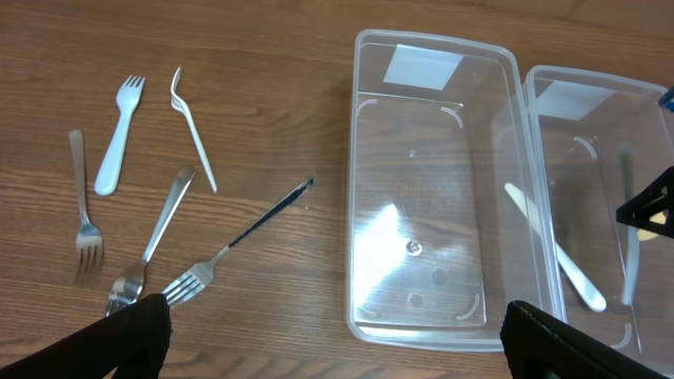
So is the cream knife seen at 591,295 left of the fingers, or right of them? Right
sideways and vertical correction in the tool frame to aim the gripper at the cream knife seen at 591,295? 29.7 cm right, 21.3 cm down
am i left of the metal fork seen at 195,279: No
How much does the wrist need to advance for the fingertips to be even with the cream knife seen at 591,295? Approx. 23.3 cm
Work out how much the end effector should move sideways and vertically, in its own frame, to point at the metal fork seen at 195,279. 14.7 cm left, 16.4 cm down
